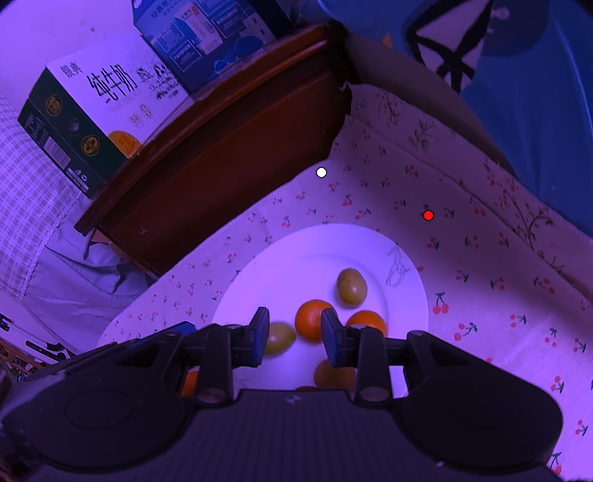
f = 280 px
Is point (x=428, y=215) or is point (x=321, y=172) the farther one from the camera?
It's point (x=321, y=172).
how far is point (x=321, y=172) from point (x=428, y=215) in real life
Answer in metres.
roughly 0.157 m
